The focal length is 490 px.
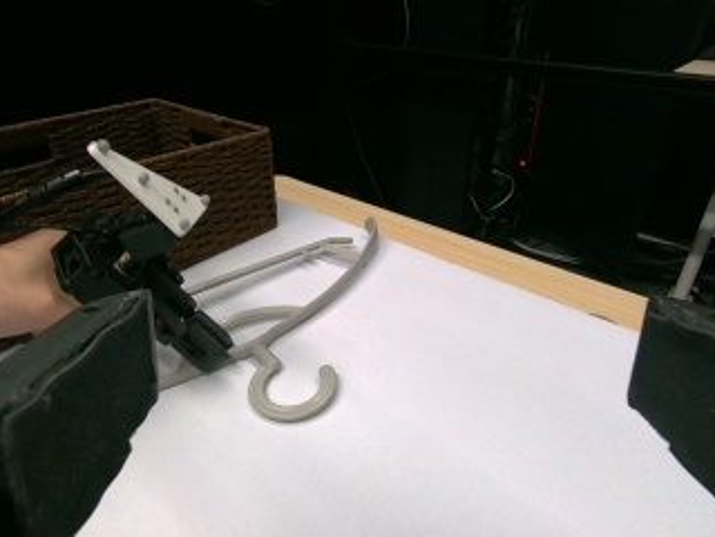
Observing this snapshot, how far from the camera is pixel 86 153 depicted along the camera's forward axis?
638 millimetres

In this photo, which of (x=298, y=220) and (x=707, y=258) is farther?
(x=707, y=258)

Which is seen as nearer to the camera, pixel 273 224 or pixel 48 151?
pixel 273 224

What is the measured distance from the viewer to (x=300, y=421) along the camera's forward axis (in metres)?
0.34

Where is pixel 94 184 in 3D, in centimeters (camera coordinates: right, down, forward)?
(-23.1, -7.4, 41.9)

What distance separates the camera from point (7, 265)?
29.5cm

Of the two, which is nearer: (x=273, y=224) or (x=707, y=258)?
(x=273, y=224)

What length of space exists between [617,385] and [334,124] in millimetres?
1246

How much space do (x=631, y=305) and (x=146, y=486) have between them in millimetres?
450

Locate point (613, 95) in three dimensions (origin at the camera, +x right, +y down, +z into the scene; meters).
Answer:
(0.750, -0.509, 1.439)

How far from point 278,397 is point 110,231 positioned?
163mm

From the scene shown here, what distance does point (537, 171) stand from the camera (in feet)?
5.73

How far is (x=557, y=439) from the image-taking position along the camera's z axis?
323 millimetres

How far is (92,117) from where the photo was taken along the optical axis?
63.1 centimetres

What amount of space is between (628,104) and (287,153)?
985mm

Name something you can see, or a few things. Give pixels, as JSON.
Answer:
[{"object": "hanger", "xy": [291, 415]}]

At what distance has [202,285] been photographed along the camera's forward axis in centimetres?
46.6

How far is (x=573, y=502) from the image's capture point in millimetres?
285
